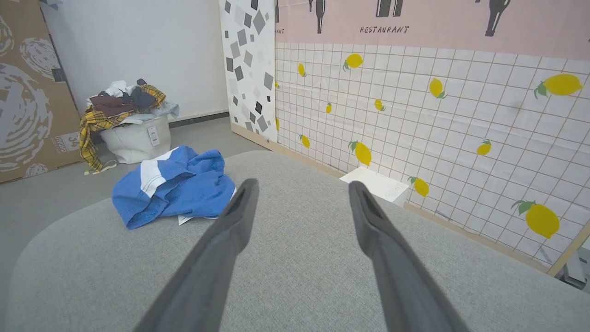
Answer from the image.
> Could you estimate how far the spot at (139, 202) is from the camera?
Close to 35.4cm.
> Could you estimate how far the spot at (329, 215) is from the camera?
Close to 37.1cm.
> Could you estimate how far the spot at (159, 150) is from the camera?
Close to 135.4cm.
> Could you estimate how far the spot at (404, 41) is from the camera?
Close to 73.1cm.
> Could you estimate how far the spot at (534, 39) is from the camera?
Close to 52.2cm.
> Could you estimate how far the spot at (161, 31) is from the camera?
Close to 154.3cm.
